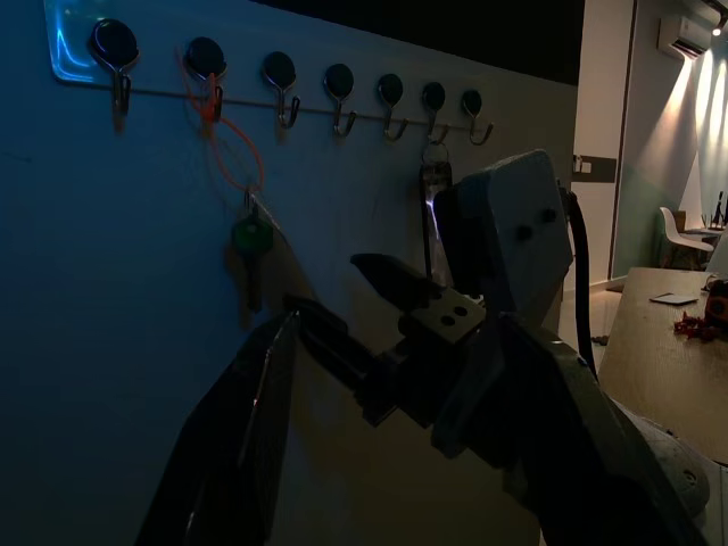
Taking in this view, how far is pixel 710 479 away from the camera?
194 mm

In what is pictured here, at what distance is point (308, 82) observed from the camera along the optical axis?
276 millimetres

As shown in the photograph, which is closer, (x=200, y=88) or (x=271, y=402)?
(x=271, y=402)

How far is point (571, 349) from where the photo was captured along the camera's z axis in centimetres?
9.0

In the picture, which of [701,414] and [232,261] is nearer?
[232,261]

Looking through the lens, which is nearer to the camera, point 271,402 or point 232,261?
point 271,402

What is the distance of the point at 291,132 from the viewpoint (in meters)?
0.27

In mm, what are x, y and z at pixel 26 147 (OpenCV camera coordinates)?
(-147, -53, 198)

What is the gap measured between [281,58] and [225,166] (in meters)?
0.07

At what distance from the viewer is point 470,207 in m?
0.16

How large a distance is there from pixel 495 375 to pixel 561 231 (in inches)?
2.39

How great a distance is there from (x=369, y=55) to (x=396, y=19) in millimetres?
39

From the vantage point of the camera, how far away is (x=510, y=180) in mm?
161

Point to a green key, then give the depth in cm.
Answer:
(249, 245), 23.8 cm

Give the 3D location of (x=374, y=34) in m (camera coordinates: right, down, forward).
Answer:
(0.004, -0.156, 0.305)

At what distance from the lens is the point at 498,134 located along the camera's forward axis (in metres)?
0.39

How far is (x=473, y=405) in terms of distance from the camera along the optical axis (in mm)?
182

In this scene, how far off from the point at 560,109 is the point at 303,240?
309 millimetres
